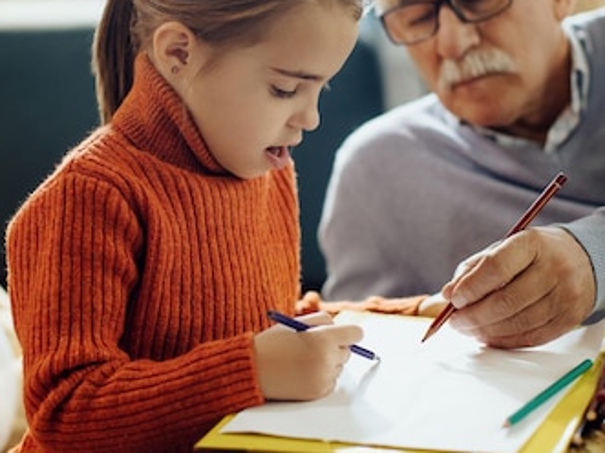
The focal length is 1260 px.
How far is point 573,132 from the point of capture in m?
1.68

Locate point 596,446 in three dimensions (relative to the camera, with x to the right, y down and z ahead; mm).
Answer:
(213, 159, 923)

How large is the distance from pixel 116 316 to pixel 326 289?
89 cm

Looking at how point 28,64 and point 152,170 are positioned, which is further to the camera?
point 28,64

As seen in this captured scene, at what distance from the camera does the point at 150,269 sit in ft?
3.53

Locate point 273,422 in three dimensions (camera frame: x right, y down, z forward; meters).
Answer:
(-0.02, 0.14, 0.93)

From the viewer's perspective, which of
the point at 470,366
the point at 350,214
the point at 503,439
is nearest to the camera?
the point at 503,439

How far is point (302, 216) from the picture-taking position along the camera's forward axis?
91.0 inches

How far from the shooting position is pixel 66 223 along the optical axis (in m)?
1.02

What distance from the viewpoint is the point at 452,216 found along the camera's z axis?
1751 millimetres

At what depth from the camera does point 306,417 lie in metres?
0.94

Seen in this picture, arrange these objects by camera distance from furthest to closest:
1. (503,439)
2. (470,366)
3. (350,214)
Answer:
(350,214) → (470,366) → (503,439)

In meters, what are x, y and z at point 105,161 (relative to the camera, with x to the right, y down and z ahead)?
(-0.17, -0.06, 1.07)

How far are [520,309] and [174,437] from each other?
327mm

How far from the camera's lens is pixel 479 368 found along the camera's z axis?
3.54 ft

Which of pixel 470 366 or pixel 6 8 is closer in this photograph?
pixel 470 366

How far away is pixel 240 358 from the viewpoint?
3.22 ft

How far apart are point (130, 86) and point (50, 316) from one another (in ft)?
0.92

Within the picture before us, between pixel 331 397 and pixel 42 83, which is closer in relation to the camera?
pixel 331 397

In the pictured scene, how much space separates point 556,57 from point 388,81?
65 cm

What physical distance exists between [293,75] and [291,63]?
0.04ft

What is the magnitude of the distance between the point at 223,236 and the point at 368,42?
123 cm

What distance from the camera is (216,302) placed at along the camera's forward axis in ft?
3.69
